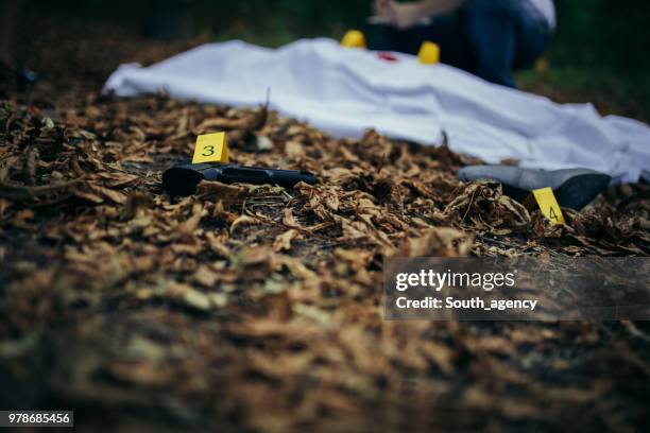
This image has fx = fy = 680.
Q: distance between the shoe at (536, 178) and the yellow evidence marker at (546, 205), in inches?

2.6 in.

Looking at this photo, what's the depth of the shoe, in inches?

39.6 in.

